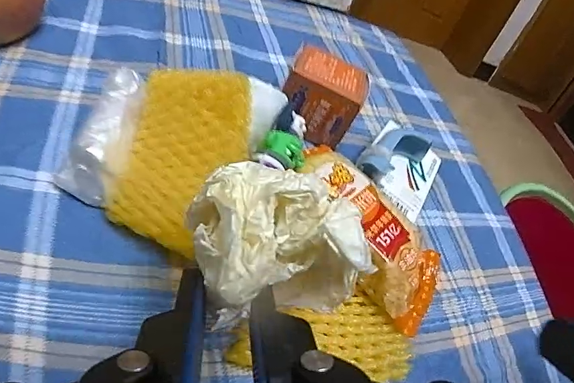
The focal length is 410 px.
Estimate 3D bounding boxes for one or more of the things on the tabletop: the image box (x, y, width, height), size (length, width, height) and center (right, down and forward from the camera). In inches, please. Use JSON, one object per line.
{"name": "clear plastic bag", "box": [54, 67, 90, 141], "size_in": [2.5, 1.2, 1.4], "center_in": [-3.3, -1.0, 7.3]}

